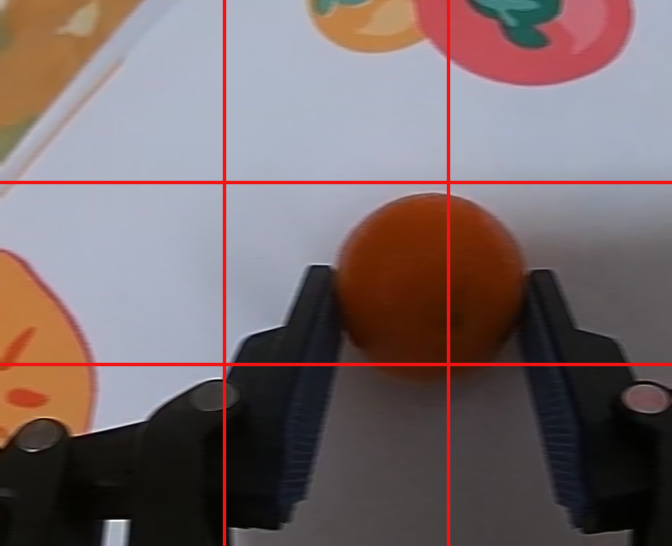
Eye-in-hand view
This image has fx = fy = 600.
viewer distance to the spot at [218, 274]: 15.1 cm
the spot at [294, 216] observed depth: 15.1 cm
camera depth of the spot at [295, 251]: 14.8 cm
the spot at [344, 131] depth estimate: 15.4 cm
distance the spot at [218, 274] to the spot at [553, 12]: 11.5 cm
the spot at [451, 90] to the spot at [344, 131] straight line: 3.0 cm
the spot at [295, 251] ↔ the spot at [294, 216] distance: 0.9 cm
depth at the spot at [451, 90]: 14.9 cm
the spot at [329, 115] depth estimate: 15.6 cm
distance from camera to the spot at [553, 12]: 14.8 cm
